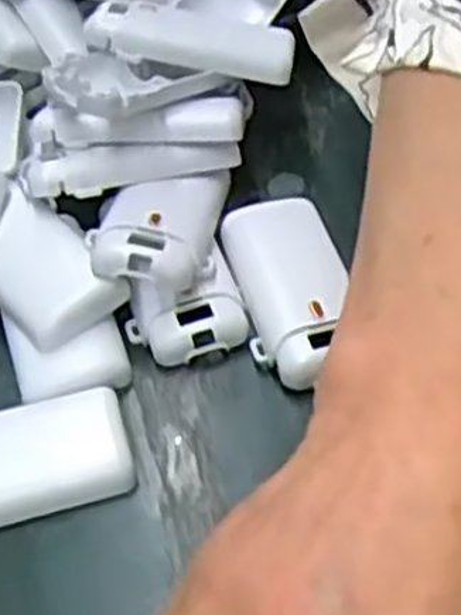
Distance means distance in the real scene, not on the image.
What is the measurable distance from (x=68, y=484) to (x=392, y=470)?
0.507ft

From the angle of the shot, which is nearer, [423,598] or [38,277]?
[423,598]

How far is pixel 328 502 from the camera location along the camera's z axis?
22.2cm

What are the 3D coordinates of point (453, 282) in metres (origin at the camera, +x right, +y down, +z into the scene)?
(0.058, -0.007, 0.250)

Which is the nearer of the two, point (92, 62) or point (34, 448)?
point (34, 448)

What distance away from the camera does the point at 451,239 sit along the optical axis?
25.6 centimetres

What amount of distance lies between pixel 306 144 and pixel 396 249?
0.21 metres

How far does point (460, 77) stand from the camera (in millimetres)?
285

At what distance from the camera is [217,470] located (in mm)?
348

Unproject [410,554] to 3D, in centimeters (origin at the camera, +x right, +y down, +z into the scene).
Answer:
(3.9, 5.4, 20.9)

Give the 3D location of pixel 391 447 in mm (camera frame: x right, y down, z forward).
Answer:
(38, 33, 229)

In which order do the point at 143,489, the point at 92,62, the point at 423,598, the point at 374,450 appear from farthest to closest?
the point at 92,62 > the point at 143,489 > the point at 374,450 > the point at 423,598

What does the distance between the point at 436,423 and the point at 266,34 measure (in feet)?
0.90

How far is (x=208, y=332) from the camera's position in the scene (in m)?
0.38

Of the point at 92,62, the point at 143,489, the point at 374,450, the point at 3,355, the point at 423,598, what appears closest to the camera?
the point at 423,598

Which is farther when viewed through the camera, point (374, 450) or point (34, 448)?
point (34, 448)

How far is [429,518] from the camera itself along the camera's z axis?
215 mm

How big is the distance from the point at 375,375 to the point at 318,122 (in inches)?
9.92

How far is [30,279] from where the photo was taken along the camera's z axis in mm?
388

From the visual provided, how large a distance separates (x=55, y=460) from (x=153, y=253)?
0.283 ft

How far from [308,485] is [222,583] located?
3.1cm

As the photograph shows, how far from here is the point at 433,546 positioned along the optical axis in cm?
21.2

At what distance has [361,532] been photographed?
21.3 centimetres
